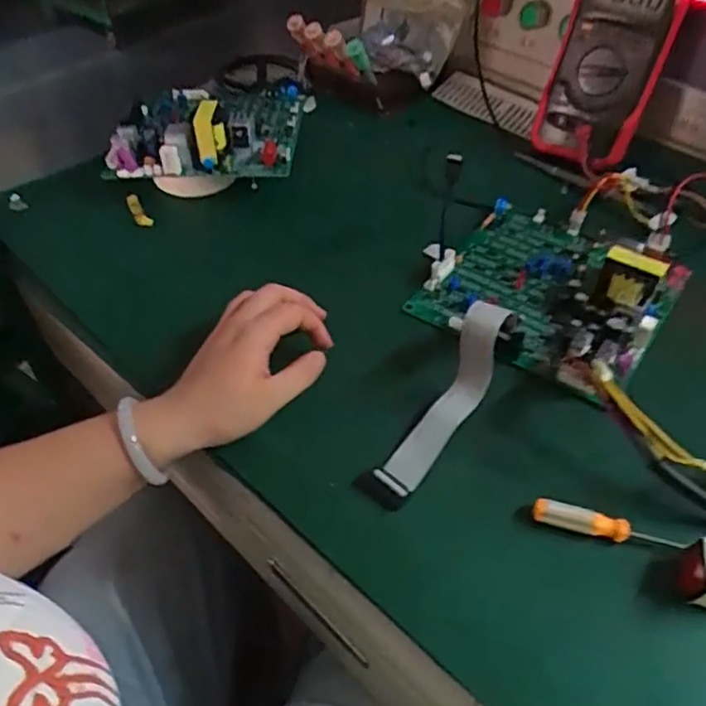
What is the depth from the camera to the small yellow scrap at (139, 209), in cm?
62.0
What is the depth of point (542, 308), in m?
0.496
